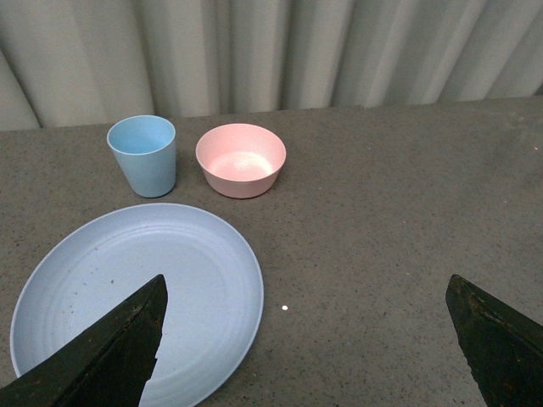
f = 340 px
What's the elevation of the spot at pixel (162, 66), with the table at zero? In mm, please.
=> ~79 millimeters
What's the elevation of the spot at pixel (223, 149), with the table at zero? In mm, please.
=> ~17 millimeters
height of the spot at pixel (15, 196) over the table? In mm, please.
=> ~0 millimeters
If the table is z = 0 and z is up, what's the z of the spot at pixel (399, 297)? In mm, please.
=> ~0 millimeters
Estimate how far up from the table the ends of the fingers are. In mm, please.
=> ~235 millimeters
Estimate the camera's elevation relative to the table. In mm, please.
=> ~323 millimeters
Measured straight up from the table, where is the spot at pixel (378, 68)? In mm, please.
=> ~76 millimeters
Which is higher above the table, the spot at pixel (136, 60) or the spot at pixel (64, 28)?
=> The spot at pixel (64, 28)
